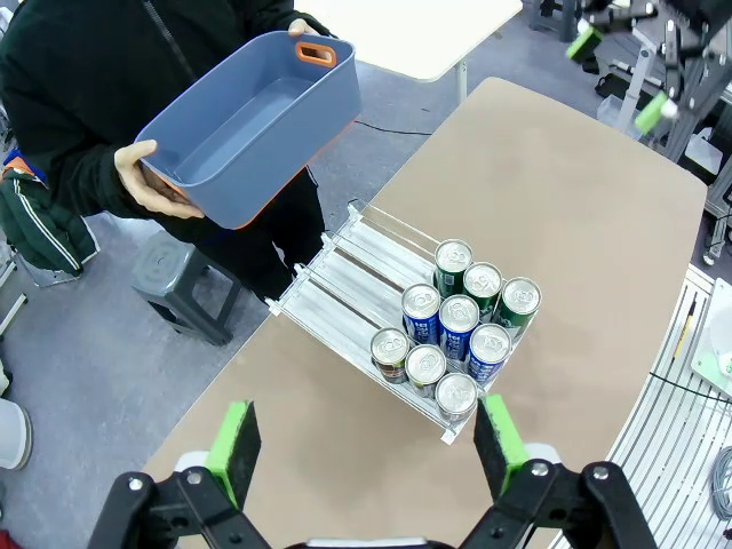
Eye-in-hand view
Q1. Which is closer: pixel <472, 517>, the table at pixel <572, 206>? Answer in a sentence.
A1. I'd say pixel <472, 517>.

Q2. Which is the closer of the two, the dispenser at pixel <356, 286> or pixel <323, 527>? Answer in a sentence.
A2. It's pixel <323, 527>.

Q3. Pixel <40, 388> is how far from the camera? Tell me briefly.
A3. Somewhere near 170.7 centimeters.

